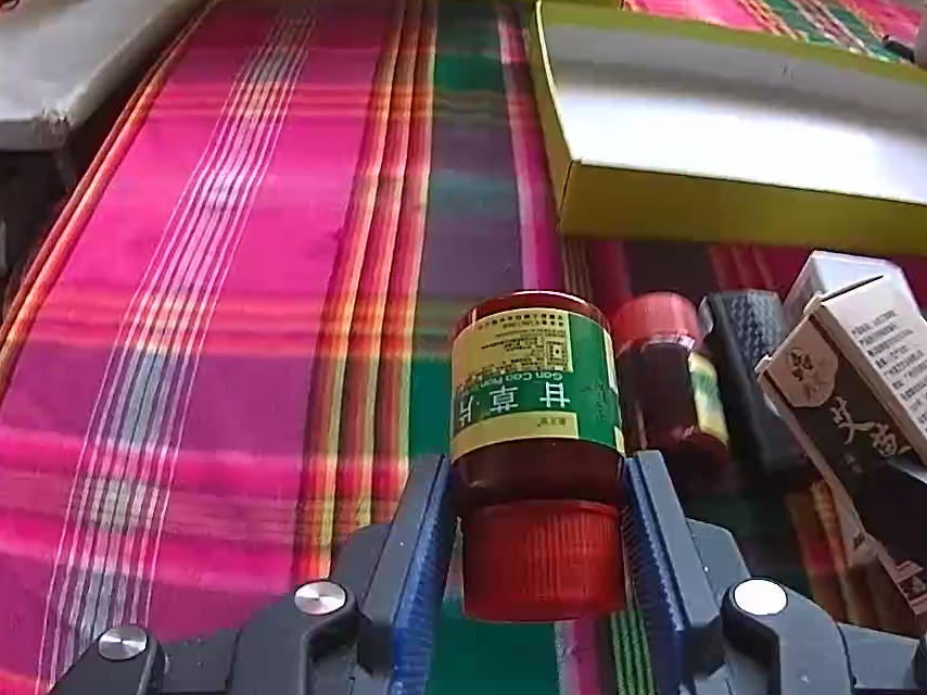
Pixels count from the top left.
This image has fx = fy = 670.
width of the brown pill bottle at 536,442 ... 2.9cm
